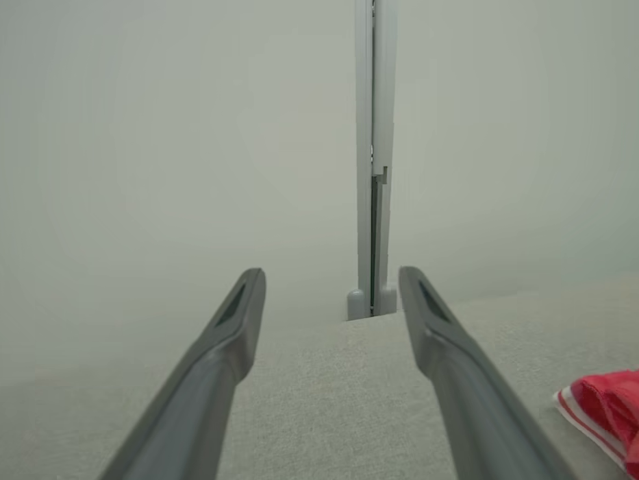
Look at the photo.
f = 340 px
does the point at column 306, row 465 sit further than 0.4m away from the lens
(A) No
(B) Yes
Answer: (A)
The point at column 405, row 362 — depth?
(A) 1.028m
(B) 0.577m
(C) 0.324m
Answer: (C)
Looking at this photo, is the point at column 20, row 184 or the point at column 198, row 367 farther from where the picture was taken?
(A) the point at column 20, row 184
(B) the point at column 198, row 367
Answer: (A)
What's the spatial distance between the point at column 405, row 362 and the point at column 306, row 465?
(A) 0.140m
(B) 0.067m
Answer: (A)
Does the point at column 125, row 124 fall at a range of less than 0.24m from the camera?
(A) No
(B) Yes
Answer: (A)
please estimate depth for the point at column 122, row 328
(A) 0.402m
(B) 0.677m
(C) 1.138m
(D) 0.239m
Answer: (B)
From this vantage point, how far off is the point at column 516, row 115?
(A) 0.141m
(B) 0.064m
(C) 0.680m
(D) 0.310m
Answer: (C)
